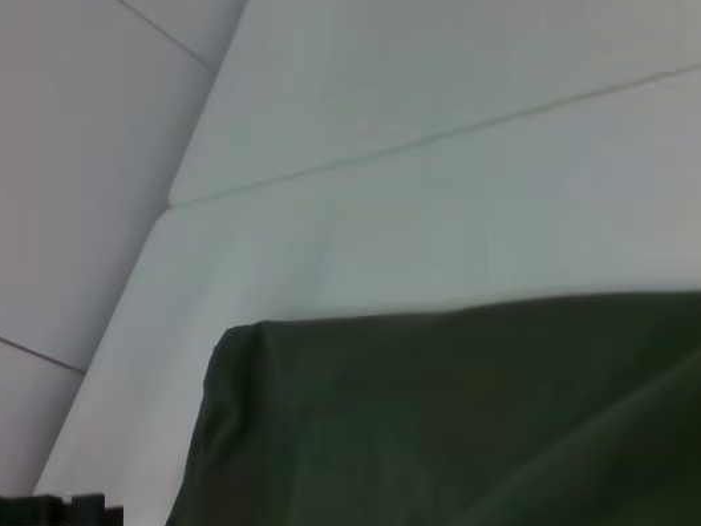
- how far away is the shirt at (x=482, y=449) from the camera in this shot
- Approximately 39.1 cm.
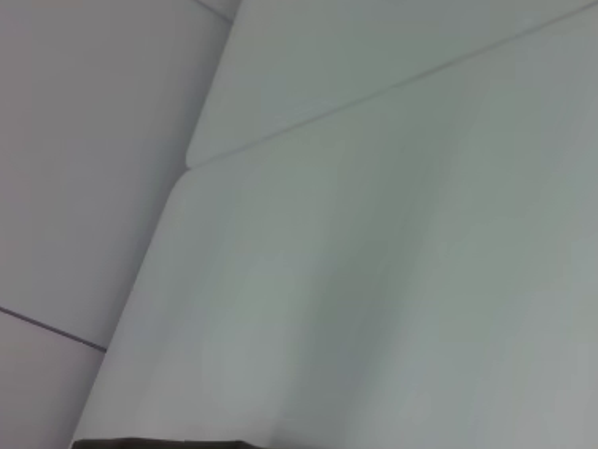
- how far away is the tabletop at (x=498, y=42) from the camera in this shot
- Approximately 60.6 cm.
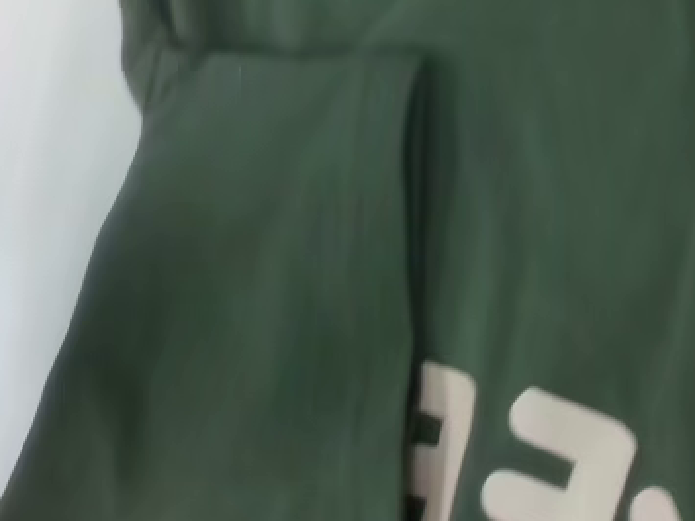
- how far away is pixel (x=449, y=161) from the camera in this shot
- Approximately 29.6 cm.
